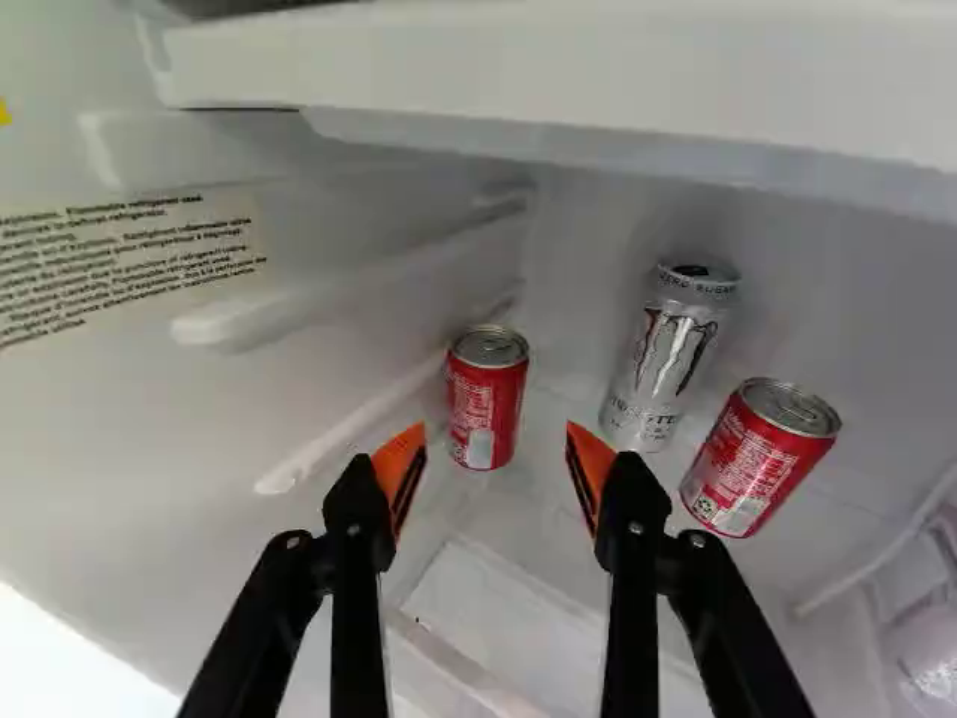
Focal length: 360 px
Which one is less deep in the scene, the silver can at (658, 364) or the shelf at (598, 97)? The shelf.
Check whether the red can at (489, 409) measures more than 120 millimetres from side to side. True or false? False.
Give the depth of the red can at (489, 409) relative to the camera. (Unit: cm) 24 centimetres.
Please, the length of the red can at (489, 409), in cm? 11 centimetres.
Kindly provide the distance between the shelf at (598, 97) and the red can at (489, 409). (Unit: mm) 203 millimetres.
